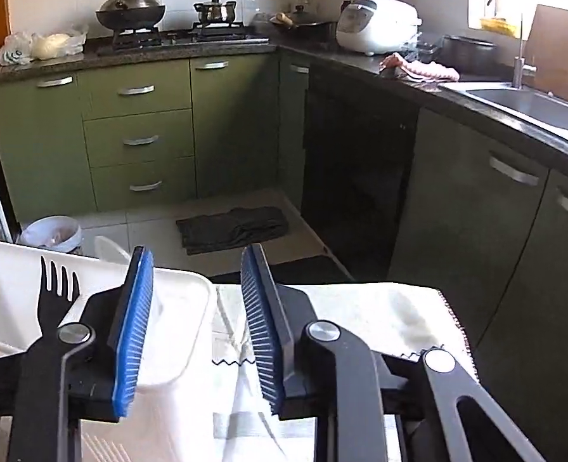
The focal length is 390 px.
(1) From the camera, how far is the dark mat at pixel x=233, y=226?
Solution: 174.7 cm
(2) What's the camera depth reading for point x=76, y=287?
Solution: 17.1 cm
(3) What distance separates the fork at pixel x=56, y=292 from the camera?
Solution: 17.2 cm
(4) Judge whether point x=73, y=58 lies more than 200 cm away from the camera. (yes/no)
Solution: no
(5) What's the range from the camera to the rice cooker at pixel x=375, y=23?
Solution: 121.3 cm
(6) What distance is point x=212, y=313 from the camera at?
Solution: 15.6 cm
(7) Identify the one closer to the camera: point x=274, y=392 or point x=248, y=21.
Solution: point x=274, y=392
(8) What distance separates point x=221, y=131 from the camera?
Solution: 166.0 cm
